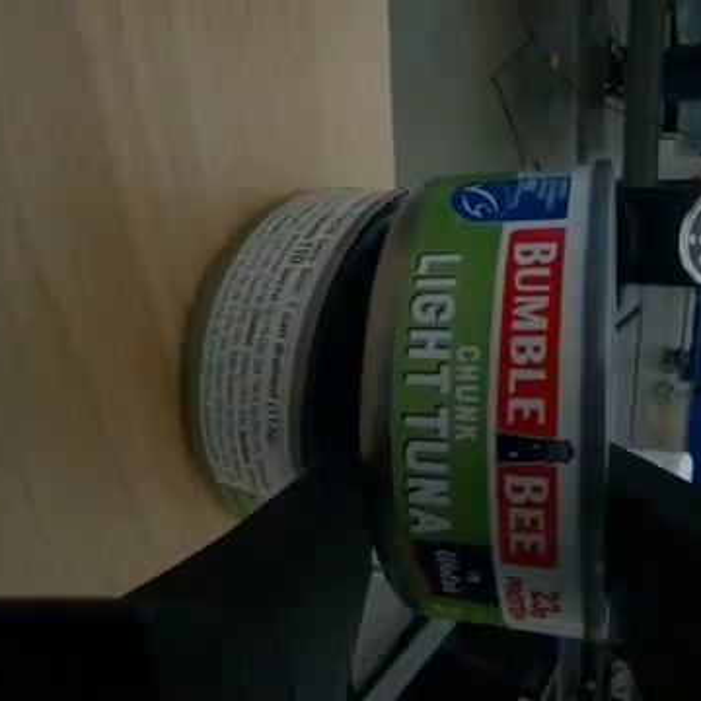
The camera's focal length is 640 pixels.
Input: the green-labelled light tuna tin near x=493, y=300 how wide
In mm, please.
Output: 35 mm
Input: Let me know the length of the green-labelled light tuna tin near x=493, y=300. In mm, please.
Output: 70 mm
